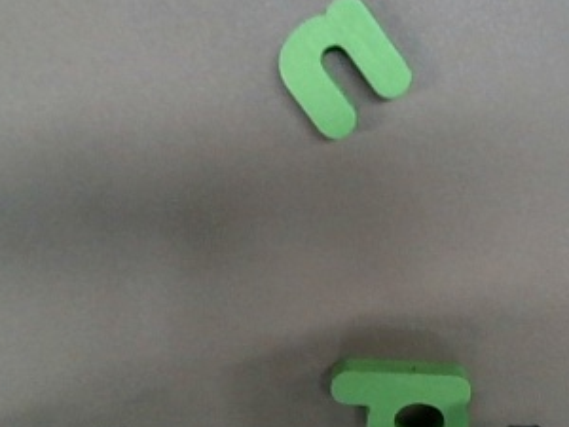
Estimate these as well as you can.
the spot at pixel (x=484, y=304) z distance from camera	6.6 in
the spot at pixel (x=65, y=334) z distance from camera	7.0 in
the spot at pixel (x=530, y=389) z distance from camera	6.8 in
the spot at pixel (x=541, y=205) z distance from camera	6.4 in
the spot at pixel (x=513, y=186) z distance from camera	6.3 in
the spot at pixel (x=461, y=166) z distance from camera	6.3 in
